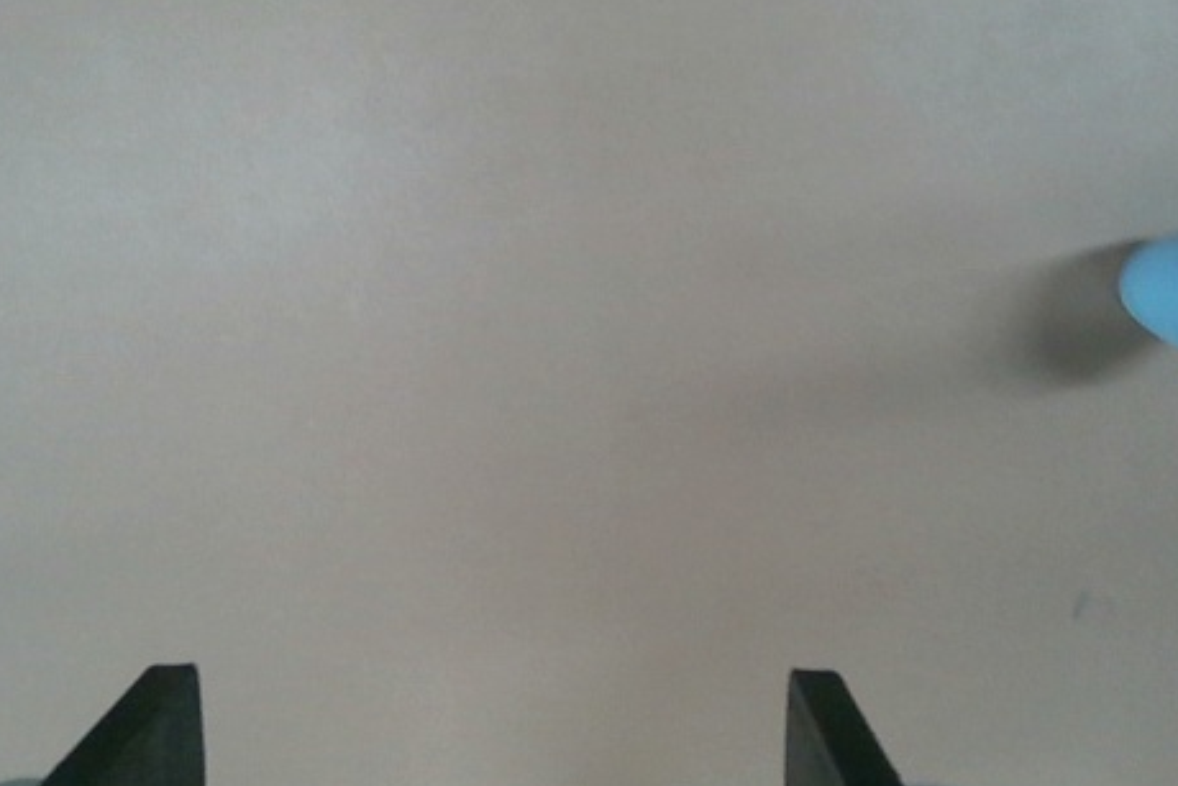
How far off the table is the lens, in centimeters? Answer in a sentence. The camera is 59.7 centimeters above the table.
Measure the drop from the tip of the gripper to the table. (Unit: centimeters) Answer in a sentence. The fingertips are 44.5 centimeters off the table.
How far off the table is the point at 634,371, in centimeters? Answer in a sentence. Relative to the table, the height of the point at 634,371 is 0.0 centimeters.
